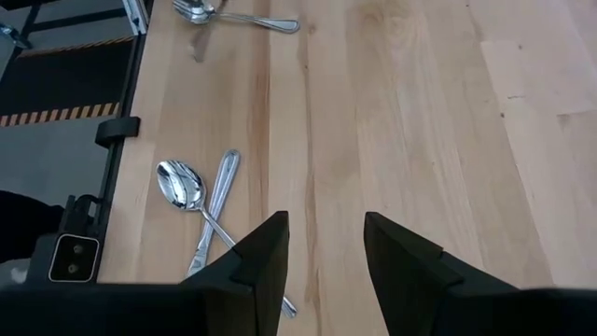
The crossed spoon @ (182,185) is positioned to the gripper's left.
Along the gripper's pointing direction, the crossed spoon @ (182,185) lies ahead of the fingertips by 18.3 centimetres.
